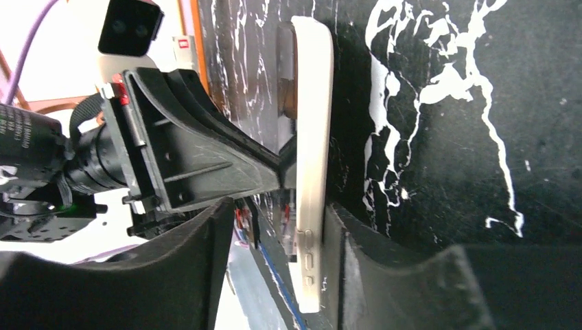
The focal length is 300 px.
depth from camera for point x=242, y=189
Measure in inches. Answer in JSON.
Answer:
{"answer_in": 7.6}
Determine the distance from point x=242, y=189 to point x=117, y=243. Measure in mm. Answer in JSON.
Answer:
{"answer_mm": 317}
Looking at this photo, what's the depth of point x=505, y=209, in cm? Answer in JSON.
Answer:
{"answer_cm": 8.3}
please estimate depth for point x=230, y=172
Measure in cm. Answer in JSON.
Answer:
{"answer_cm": 19.1}
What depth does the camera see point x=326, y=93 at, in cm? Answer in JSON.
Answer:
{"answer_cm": 11.6}
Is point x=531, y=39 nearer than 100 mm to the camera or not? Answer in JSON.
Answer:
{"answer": true}
